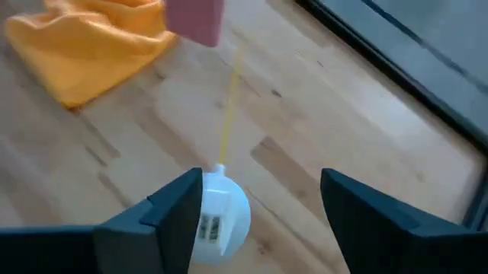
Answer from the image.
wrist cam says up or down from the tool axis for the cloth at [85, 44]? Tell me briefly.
Direction: up.
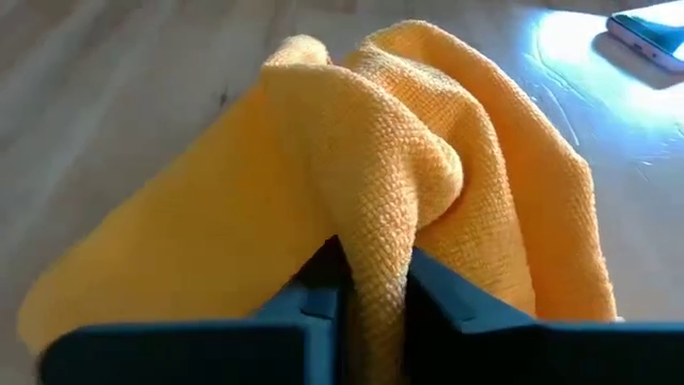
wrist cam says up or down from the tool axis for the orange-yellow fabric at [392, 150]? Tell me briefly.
Direction: up.
